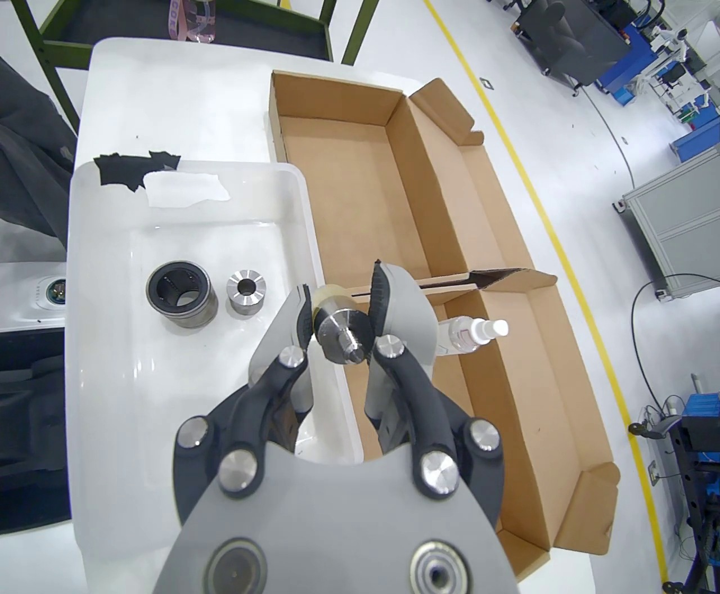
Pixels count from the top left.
Between the small silver bushing near x=245, y=291 and the spot at pixel x=440, y=204, the one lying at greater depth is the spot at pixel x=440, y=204.
The distance from the camera to the small bottle near x=469, y=332 comes out to 0.266 meters.
Of the tray near x=141, y=366 and the spot at pixel x=454, y=264, the lower depth value goes to the tray near x=141, y=366.
Given the spot at pixel x=170, y=539 and the spot at pixel x=356, y=63, the farther one from the lens is the spot at pixel x=356, y=63.
Of the spot at pixel x=436, y=13 and the spot at pixel x=463, y=138, the one sitting further away is the spot at pixel x=436, y=13.
The spot at pixel x=147, y=554 lies at roughly 0.215 meters from the camera.
Going straight from the small bottle near x=469, y=332 to the small silver bushing near x=245, y=291 covers 0.236 meters.
